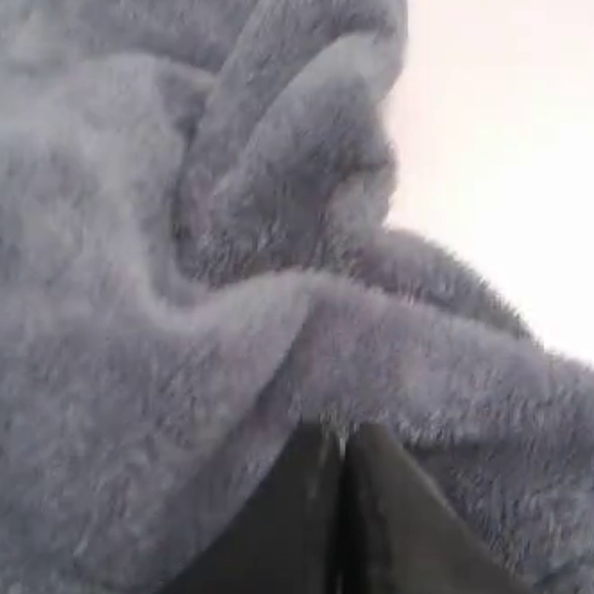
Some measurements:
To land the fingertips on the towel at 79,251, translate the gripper 50 millimetres left, 20 millimetres up and 64 millimetres forward.
